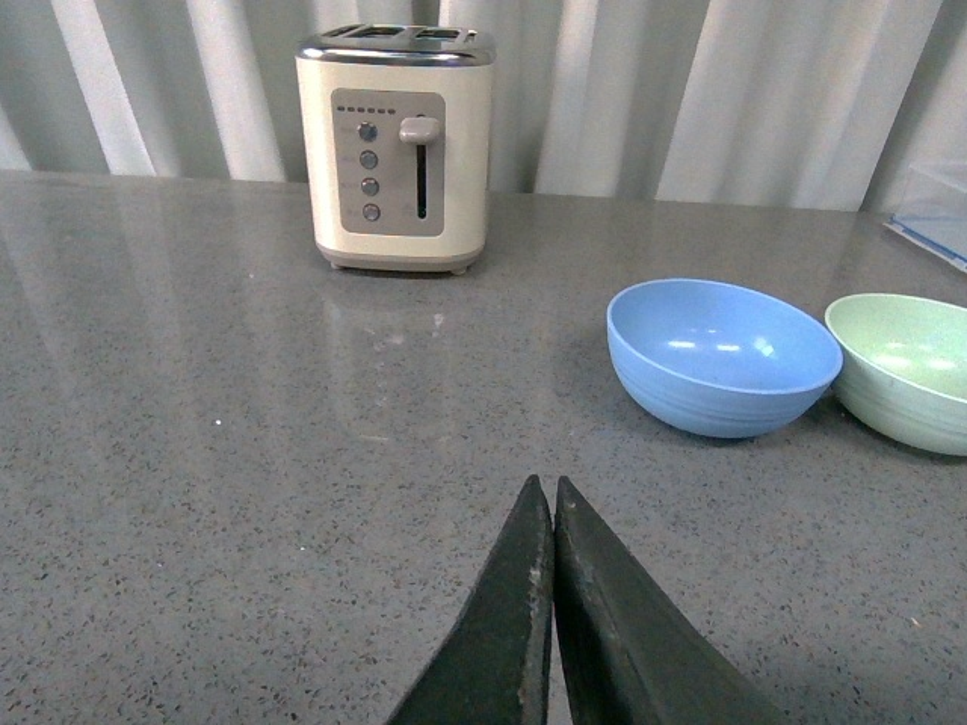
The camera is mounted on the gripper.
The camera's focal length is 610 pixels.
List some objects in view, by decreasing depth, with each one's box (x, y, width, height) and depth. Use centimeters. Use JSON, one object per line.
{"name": "cream toaster", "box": [296, 24, 200, 249], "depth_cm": 44.7}
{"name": "blue bowl", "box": [607, 279, 236, 159], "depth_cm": 41.1}
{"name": "light green bowl", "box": [825, 293, 142, 163], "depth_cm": 40.1}

